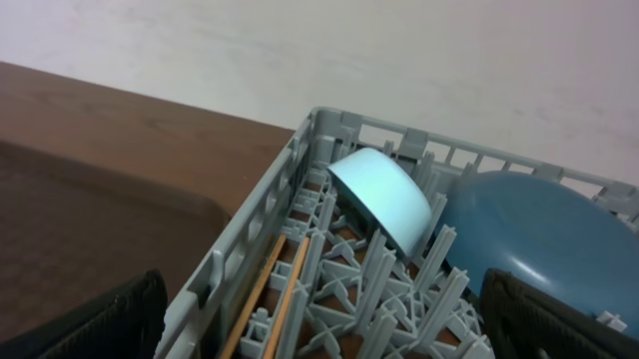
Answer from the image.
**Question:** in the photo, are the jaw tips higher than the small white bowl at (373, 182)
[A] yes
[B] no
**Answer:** [B] no

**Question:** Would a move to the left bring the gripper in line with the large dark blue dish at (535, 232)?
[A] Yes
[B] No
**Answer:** [B] No

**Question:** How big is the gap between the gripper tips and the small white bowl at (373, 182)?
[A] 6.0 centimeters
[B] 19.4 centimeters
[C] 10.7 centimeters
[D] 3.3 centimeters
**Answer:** [B] 19.4 centimeters

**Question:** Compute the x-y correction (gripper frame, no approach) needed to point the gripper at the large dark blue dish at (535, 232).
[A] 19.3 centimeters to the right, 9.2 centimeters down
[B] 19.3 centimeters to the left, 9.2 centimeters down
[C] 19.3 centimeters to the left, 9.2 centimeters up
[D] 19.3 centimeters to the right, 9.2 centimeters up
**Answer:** [A] 19.3 centimeters to the right, 9.2 centimeters down

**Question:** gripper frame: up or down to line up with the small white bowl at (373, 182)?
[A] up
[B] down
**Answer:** [B] down

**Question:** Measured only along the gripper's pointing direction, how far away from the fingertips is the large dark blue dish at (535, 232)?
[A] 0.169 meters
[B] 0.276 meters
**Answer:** [A] 0.169 meters

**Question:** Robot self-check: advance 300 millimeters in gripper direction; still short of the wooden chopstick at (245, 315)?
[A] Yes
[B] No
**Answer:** [B] No

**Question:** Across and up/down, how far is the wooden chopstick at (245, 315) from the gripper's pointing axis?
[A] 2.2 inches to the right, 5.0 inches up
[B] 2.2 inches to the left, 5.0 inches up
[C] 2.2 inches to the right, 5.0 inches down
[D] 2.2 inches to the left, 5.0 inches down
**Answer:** [D] 2.2 inches to the left, 5.0 inches down

